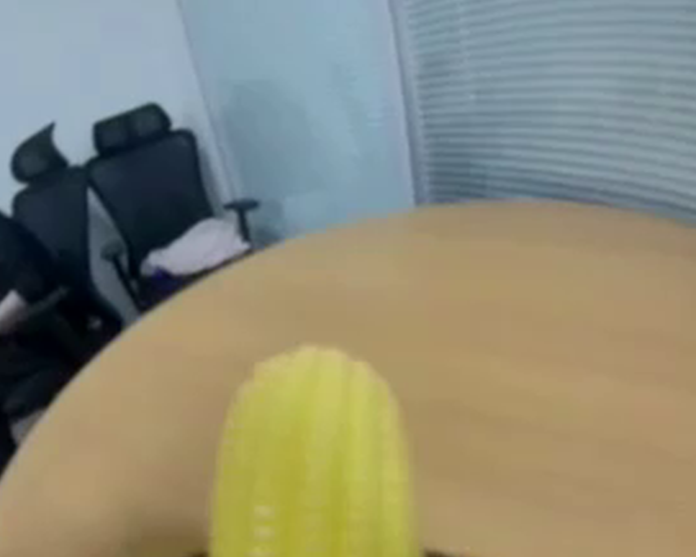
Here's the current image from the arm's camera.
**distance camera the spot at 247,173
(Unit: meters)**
around 1.64 m

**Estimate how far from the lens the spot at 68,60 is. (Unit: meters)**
around 1.39 m

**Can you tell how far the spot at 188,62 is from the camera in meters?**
around 1.57 m

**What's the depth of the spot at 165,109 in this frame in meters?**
around 1.69 m

